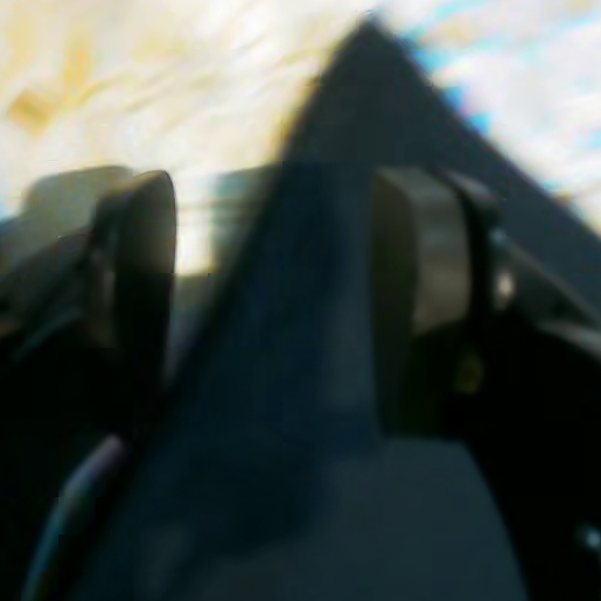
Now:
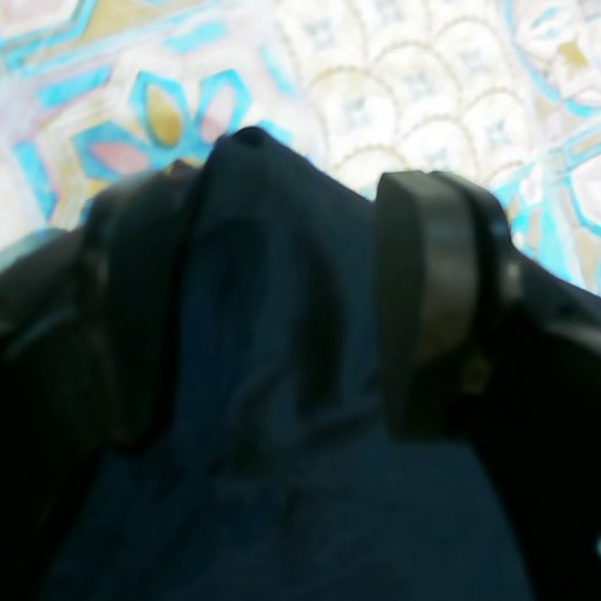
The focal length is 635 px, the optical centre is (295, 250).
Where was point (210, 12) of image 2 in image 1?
out of view
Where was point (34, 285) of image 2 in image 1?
on the gripper
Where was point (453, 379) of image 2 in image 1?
on the gripper
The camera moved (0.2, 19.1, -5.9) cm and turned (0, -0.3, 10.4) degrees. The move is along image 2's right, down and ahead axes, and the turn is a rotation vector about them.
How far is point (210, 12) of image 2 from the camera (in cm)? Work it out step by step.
Same point in image 1: out of view, so can't triangulate
Estimated depth ≈ 19.2 cm
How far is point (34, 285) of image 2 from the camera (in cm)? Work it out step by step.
Same point in image 1: it moves with the camera, so can't triangulate
Estimated depth ≈ 8.5 cm
